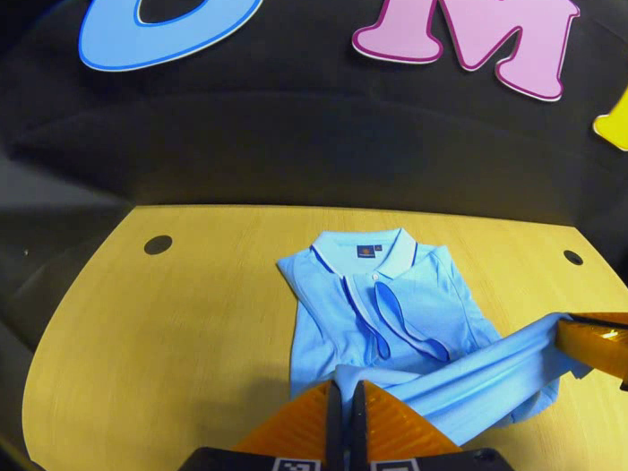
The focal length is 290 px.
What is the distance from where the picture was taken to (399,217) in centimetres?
53.9

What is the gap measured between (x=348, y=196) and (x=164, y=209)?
377mm

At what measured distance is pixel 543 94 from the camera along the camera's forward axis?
29.2 centimetres

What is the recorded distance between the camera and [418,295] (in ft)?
1.201

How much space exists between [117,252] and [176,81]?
338 millimetres

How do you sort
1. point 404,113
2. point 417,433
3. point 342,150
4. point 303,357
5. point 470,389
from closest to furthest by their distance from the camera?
point 417,433 → point 470,389 → point 303,357 → point 404,113 → point 342,150

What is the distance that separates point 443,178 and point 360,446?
49.4 centimetres

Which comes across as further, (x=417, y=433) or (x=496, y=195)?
(x=496, y=195)

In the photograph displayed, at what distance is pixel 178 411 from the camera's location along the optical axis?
0.225m

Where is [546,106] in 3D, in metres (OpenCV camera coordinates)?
(0.361, -0.256, 0.309)

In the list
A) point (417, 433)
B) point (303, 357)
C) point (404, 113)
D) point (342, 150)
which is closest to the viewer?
point (417, 433)

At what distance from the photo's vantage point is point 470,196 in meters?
0.499

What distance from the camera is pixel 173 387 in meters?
0.249

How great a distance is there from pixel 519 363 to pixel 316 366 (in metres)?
0.207

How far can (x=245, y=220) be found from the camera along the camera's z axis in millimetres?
515

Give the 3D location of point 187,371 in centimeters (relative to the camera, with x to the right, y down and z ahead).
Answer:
(-14.8, 16.5, 26.9)

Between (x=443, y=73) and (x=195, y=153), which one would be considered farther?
(x=195, y=153)

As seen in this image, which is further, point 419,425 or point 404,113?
point 404,113

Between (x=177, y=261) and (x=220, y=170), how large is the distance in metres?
0.184

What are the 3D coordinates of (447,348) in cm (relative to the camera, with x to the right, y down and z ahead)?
(15.1, 14.8, 28.5)

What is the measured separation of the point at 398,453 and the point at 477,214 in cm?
58.9

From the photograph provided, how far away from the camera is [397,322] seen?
0.322 meters

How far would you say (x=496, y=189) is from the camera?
47.3cm
